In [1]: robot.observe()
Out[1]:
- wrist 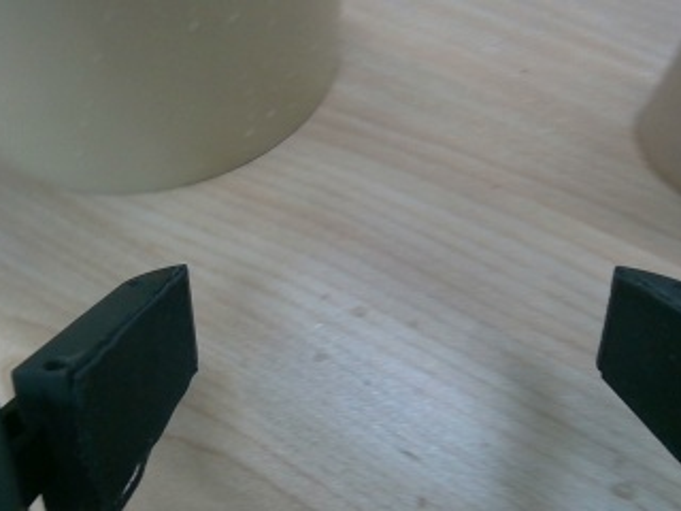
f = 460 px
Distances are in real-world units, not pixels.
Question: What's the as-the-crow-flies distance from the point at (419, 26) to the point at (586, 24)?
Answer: roughly 2.7 inches

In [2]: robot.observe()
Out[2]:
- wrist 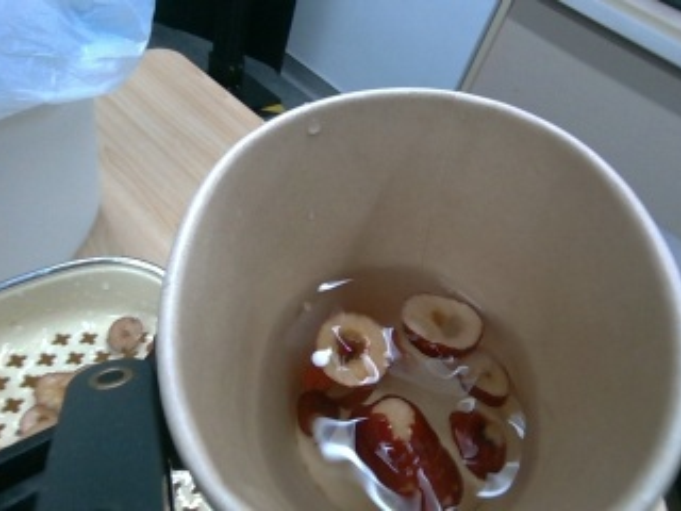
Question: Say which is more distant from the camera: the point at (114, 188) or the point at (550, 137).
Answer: the point at (114, 188)

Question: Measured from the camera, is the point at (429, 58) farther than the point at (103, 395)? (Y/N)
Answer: Y

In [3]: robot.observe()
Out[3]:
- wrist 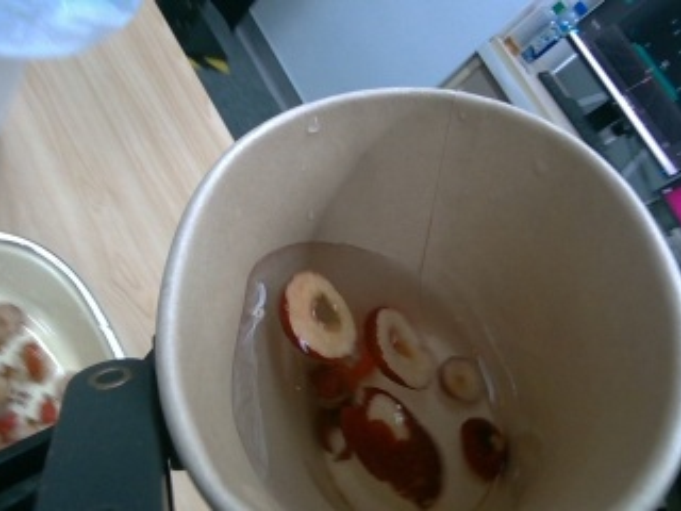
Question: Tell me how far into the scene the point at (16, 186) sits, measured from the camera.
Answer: roughly 13.8 inches

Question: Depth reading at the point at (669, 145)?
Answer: roughly 58.2 inches

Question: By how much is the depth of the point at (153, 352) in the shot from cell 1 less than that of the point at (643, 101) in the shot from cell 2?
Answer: 42.0 inches

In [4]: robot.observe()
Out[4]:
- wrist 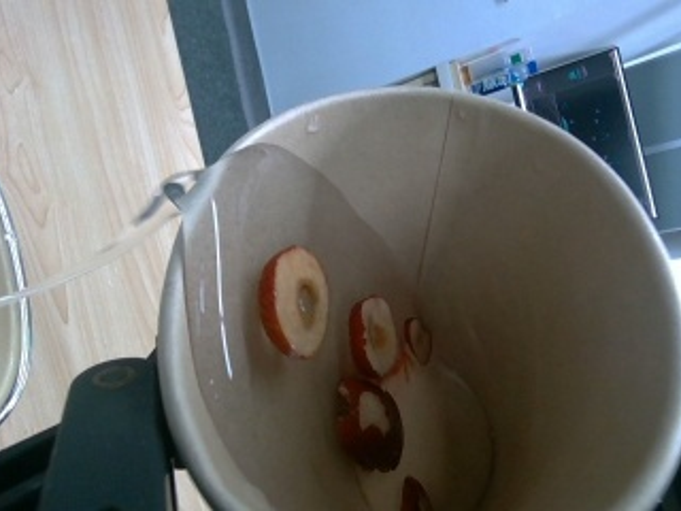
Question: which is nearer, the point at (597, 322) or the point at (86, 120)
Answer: the point at (597, 322)

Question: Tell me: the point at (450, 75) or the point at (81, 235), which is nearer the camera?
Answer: the point at (81, 235)

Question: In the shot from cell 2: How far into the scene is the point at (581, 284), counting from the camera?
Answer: roughly 3.4 inches

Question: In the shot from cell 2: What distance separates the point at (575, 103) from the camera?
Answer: roughly 49.6 inches

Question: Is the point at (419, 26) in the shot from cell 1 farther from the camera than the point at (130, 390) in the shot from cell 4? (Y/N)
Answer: Y

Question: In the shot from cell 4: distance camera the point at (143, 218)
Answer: roughly 16.6 inches

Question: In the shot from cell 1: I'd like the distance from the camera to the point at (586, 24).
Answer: roughly 7.4 inches

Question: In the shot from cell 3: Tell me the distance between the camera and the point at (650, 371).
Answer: roughly 2.7 inches

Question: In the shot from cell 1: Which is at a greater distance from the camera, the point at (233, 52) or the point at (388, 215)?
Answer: the point at (388, 215)

